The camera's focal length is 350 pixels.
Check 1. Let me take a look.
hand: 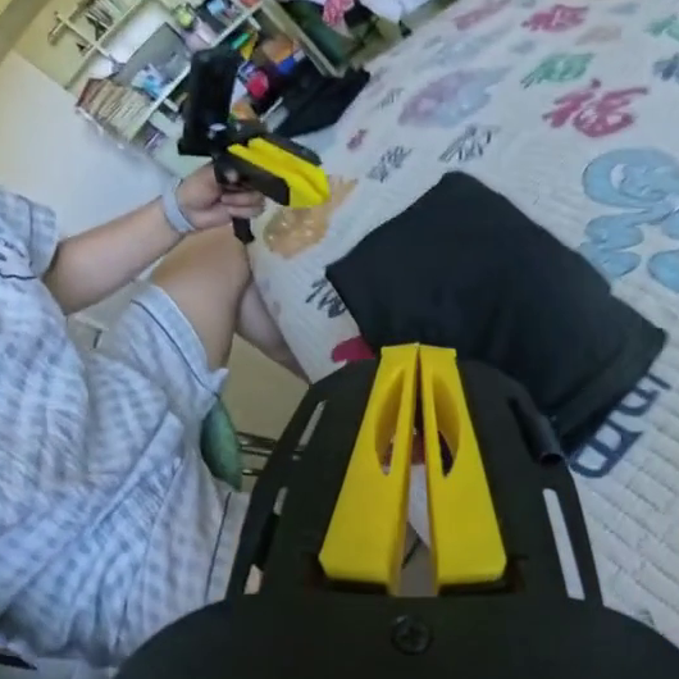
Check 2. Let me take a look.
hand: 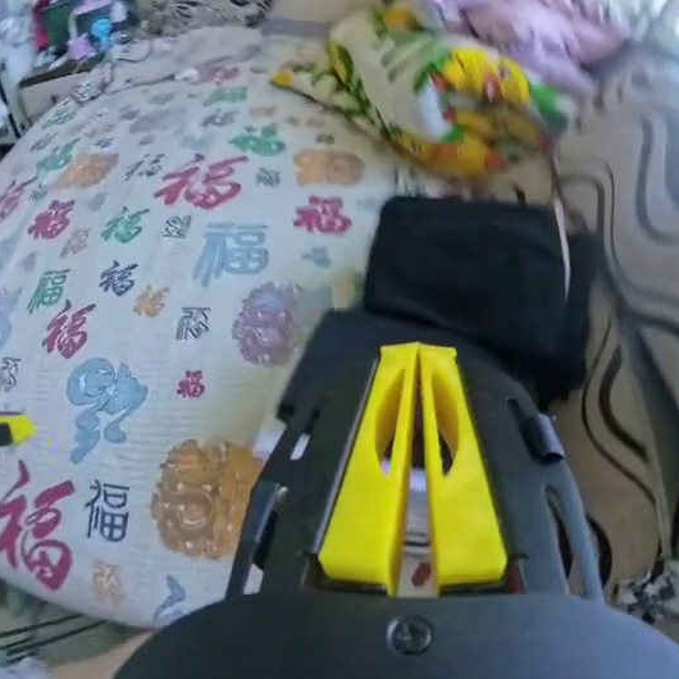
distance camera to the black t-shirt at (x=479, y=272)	411 millimeters
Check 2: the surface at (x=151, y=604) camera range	372 millimeters
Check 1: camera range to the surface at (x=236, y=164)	299 millimeters
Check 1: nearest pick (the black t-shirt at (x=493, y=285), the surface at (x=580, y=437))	the surface at (x=580, y=437)
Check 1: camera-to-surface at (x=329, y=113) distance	700 millimeters
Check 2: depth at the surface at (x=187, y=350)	566 millimeters
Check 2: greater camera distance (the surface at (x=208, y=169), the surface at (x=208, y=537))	the surface at (x=208, y=169)
